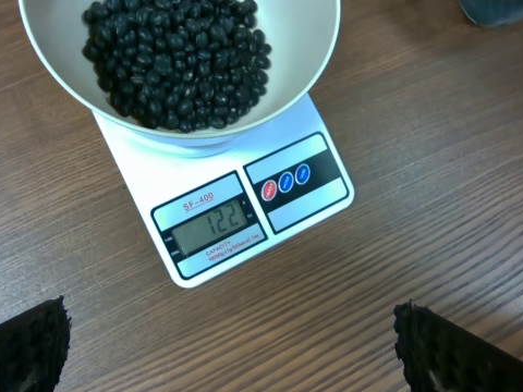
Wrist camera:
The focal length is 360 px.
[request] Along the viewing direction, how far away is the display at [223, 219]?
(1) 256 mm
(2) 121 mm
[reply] 1
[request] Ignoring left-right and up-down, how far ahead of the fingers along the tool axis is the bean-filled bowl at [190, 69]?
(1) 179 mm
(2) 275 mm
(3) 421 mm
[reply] 1
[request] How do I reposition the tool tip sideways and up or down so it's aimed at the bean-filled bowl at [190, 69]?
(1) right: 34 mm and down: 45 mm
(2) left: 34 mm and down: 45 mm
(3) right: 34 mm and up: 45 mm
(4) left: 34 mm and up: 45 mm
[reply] 4
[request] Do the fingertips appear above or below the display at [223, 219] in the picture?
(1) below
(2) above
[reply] 1
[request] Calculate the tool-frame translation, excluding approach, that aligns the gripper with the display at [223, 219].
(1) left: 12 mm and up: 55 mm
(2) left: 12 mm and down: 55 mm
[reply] 2
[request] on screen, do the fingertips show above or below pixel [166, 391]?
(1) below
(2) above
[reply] 2
